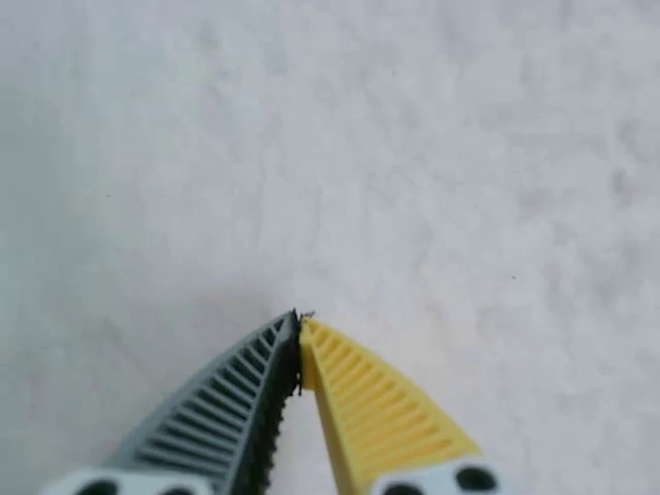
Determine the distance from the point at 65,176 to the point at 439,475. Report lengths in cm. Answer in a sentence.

The distance separating the point at 65,176 and the point at 439,475 is roughly 14.2 cm.

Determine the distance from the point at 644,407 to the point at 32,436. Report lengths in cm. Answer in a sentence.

The distance separating the point at 644,407 and the point at 32,436 is roughly 17.9 cm.

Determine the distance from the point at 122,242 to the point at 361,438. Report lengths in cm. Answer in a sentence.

The distance separating the point at 122,242 and the point at 361,438 is roughly 10.1 cm.

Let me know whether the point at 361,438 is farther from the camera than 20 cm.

no

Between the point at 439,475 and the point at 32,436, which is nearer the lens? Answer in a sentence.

Of the point at 439,475 and the point at 32,436, the one nearer the lens is the point at 439,475.

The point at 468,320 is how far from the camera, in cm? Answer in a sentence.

Relative to the camera, the point at 468,320 sits at a depth of 14.0 cm.

